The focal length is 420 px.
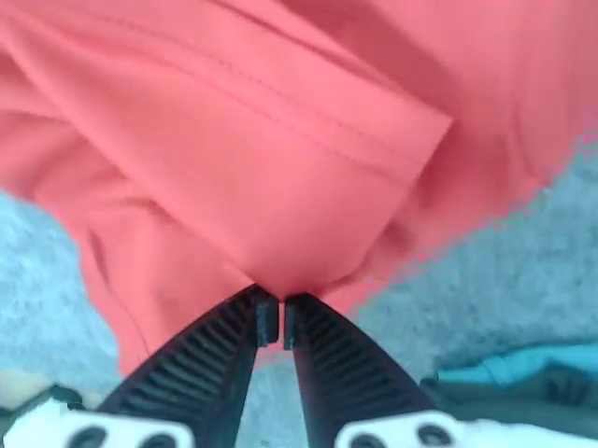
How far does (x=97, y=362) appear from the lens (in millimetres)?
218

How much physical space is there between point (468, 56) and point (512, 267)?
0.251 ft

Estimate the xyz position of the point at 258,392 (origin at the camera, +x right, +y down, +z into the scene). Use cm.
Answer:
(-2.5, 8.2, 20.7)

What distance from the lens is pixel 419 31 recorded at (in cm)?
11.3

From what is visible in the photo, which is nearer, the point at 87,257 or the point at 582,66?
the point at 582,66

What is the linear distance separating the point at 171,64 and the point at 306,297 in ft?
0.25

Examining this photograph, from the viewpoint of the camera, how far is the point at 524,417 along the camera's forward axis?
148 mm

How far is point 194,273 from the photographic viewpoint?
152mm

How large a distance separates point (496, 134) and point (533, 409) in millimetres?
99

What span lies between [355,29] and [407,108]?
0.98 inches

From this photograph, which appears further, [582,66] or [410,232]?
[410,232]

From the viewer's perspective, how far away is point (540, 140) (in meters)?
0.12

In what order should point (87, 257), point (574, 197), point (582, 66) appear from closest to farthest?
point (582, 66) → point (574, 197) → point (87, 257)

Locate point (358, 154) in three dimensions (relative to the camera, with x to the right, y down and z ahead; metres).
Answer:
(0.014, -0.020, 0.122)

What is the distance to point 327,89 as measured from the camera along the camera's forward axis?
11.6 centimetres

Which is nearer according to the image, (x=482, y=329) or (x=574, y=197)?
(x=574, y=197)

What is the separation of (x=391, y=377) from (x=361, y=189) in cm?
5.6

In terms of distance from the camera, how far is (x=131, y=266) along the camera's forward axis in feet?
0.50

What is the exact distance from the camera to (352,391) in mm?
88

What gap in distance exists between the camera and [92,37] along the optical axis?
4.65 inches

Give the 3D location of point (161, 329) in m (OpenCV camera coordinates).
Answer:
(-0.056, 0.039, 0.160)

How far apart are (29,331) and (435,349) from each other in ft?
0.65

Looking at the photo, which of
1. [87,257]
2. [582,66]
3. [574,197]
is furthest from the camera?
[87,257]
